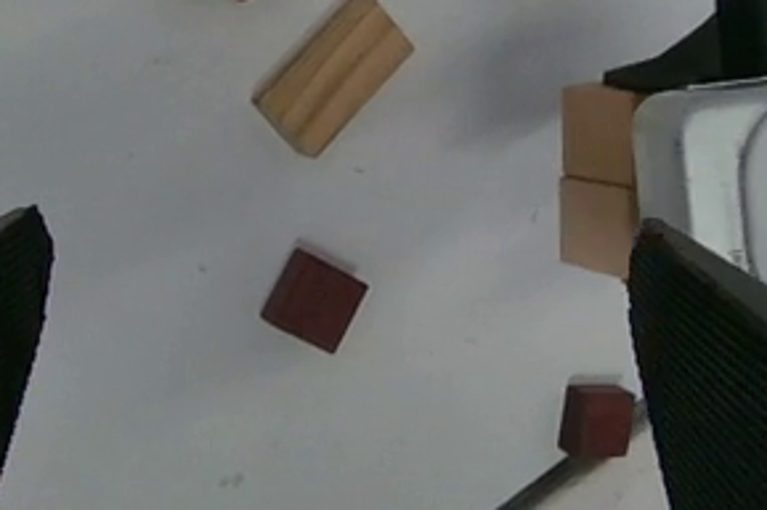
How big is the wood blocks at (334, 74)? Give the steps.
Physical span ≈ 6.2 cm
Endpoints: (279, 132), (391, 16)
Span in pixels = √((391 − 279)² + (132 − 16)²) = 161 px
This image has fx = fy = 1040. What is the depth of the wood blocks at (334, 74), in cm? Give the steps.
Distance from the camera = focal length × physical span ÷ span in pixels = 1040 × 6.2 ÷ 161 = 40.0 cm
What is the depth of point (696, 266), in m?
0.120
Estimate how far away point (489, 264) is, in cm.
44.3
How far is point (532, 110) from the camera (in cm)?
44.8
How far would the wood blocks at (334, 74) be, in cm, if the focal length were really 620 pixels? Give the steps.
Distance from the camera = focal length × physical span ÷ span in pixels = 620 × 6.2 ÷ 161 = 23.9 cm
